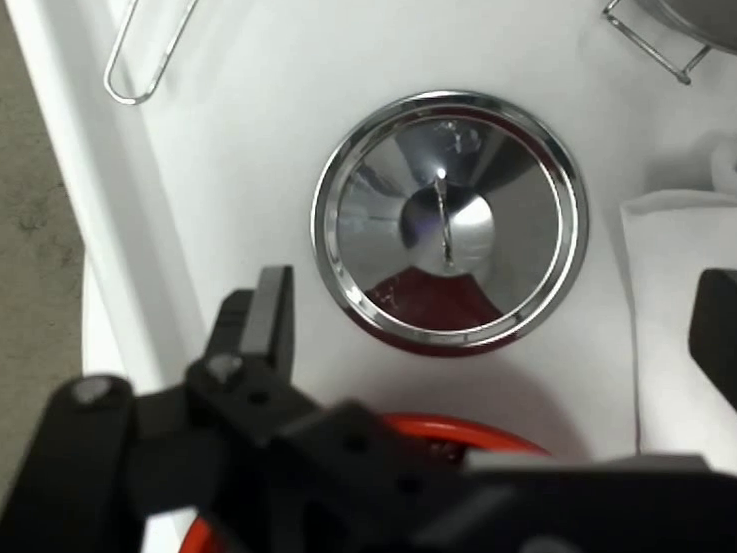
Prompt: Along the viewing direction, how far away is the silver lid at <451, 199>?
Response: 27 centimetres.

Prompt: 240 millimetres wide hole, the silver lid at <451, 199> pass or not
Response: Yes.

